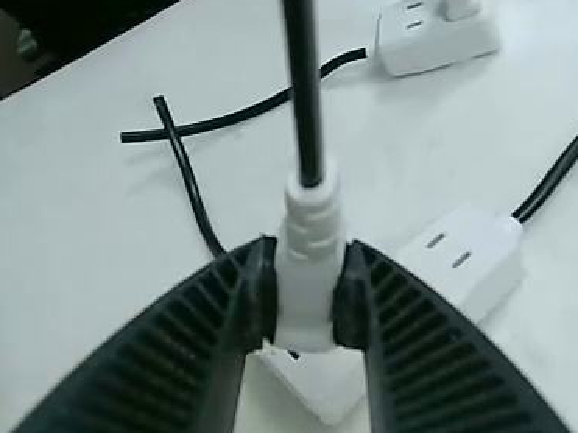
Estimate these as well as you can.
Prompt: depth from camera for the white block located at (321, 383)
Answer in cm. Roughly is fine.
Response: 23 cm

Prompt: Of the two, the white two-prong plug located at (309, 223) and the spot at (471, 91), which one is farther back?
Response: the spot at (471, 91)

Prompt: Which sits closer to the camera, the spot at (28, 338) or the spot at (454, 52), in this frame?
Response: the spot at (454, 52)

